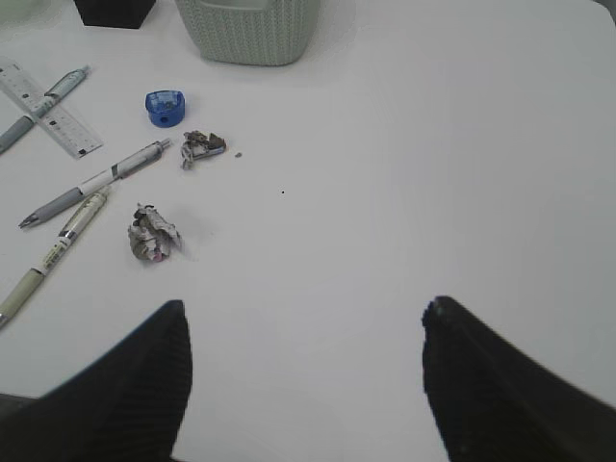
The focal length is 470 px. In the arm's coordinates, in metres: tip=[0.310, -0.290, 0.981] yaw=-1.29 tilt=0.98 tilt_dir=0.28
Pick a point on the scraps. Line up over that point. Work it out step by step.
Scraps: at (155, 234)
Where the gripper would land: (299, 430)
Error right in the image ≈ -0.114 m
Error up in the image ≈ 0.143 m
Image right, in the arm's axes = (cos(yaw), sin(yaw)) = (cos(-1.29), sin(-1.29)) = (0.277, -0.961)
Image up, in the arm's axes = (-sin(yaw), cos(yaw)) = (0.961, 0.277)
Move = error right * image right + error up * image up = -0.114 * (0.277, -0.961) + 0.143 * (0.961, 0.277) = (0.106, 0.149) m
New position = tip + move = (0.310, -0.290) + (0.106, 0.149) = (0.416, -0.141) m
Length of the move = sqrt(0.106^2 + 0.149^2) = 0.183 m
Already lined up (within 0.02 m)? 0.183 >= 0.02, so no
